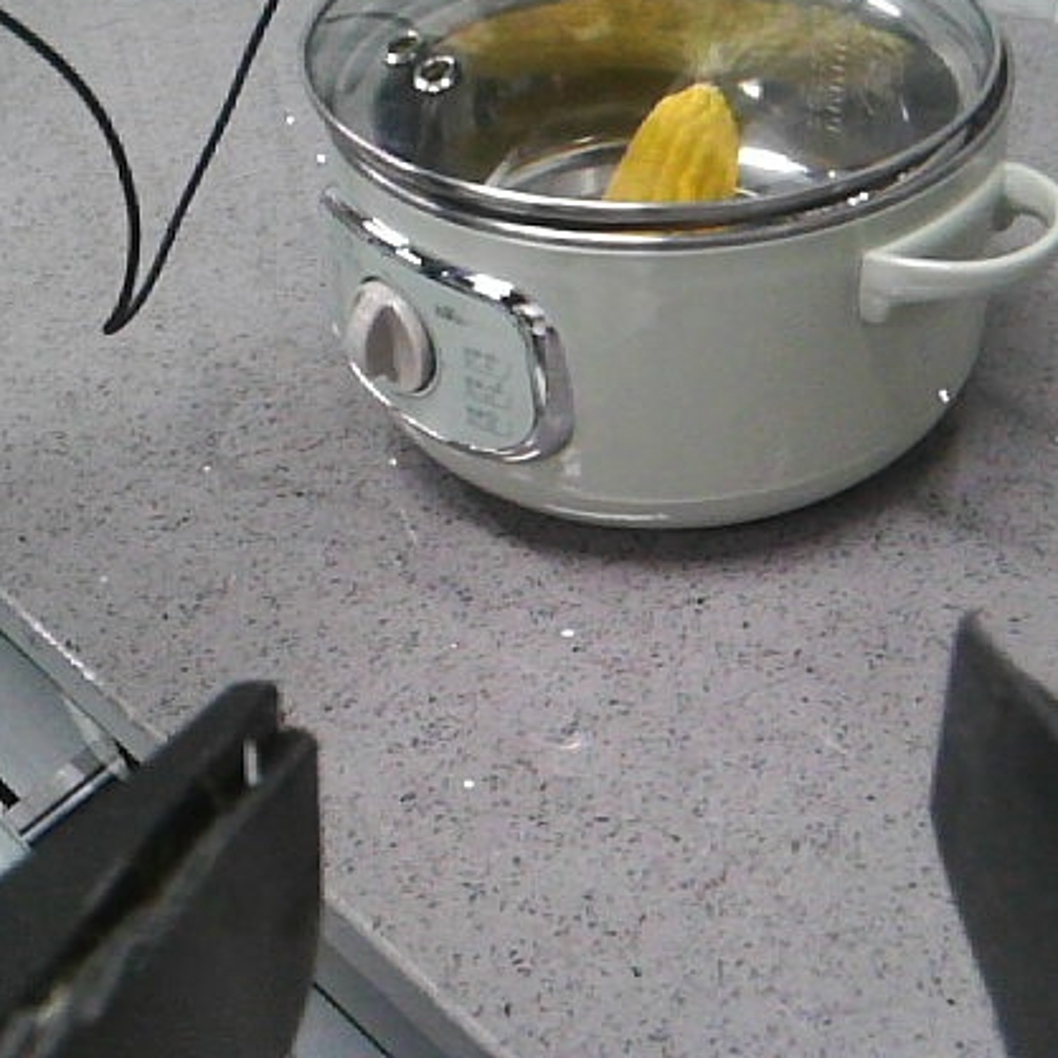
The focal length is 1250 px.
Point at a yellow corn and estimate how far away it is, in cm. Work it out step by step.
Position in the image: (683, 145)
Edge pixels: (630, 143), (737, 143)
Apparent size = 737 − 630 = 107 px
Physical size ≈ 4.2 cm
Distance = focal length × physical size / apparent size = 1250 × 4.2 / 107 = 49.1 cm
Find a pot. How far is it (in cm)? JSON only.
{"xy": [716, 359], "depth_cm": 37.3}
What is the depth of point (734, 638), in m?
0.414
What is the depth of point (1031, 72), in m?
0.702
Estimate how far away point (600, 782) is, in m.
0.375
